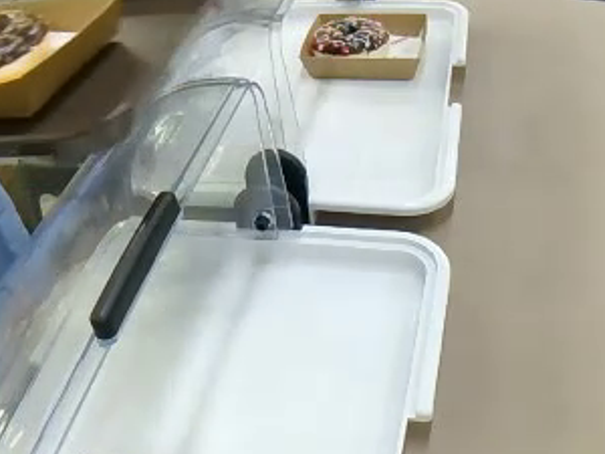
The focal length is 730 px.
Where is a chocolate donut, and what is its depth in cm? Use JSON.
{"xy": [353, 33], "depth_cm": 82.9}
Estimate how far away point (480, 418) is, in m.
0.493
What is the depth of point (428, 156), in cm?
69.2
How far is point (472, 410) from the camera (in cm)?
49.9
